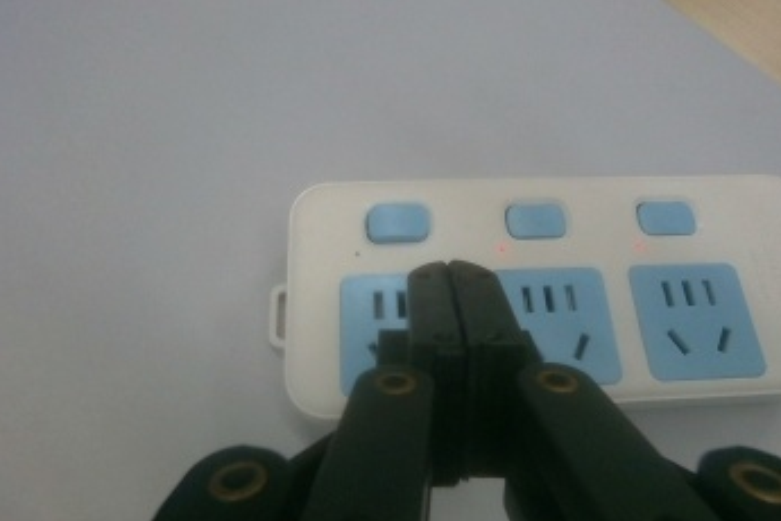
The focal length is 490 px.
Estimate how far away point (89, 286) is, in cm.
16.6
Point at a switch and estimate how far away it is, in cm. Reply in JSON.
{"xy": [397, 220], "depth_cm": 14.6}
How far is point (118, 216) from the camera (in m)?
0.176
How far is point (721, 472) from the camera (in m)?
0.055
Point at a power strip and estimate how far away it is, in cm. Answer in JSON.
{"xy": [666, 272], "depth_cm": 14.7}
